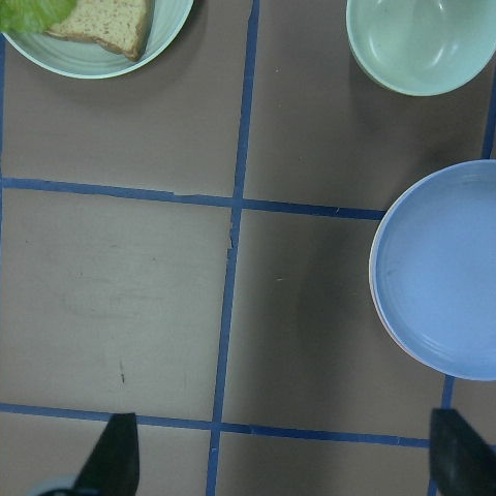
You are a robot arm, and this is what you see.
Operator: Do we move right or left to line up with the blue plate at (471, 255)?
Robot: right
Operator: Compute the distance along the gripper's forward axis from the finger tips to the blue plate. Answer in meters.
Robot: 0.331 m
